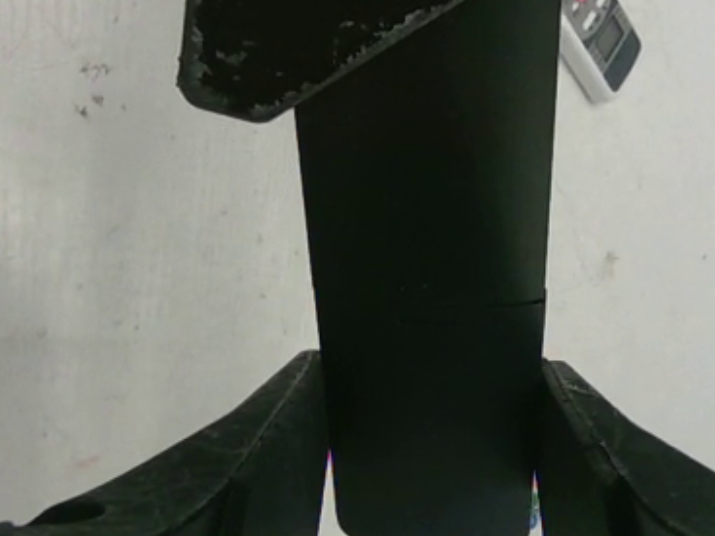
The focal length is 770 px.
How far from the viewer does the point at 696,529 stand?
2.54 inches

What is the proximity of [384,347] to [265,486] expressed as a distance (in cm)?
4.0

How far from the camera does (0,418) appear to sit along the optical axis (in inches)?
11.16

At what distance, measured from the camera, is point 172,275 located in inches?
12.46

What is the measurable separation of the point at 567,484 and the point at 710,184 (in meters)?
0.505

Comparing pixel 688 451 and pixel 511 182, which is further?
pixel 688 451

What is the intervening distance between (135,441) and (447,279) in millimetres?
224

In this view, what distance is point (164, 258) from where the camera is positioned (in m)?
0.315

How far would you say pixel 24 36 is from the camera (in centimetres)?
28.2

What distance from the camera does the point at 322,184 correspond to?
0.124 metres

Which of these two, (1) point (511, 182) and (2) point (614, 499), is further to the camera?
(1) point (511, 182)

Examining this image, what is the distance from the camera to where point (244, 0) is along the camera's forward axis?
3.68 inches

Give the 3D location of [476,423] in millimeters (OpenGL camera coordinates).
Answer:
(21, -27, -132)

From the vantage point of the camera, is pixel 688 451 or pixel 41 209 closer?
pixel 41 209

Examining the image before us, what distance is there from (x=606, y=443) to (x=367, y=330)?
0.048m

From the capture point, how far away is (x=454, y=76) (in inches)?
4.36

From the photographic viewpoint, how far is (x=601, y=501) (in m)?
0.083

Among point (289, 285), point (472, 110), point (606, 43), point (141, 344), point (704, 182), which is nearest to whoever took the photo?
point (472, 110)

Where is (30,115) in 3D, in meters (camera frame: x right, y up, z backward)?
(-0.114, 0.053, -0.284)

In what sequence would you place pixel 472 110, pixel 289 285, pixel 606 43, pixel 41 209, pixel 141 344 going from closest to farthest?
pixel 472 110
pixel 41 209
pixel 141 344
pixel 289 285
pixel 606 43

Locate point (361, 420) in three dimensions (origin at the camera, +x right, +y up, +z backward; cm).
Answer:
(0.1, -2.7, -13.7)

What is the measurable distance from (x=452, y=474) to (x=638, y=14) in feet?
1.426

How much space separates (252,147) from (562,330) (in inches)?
8.90
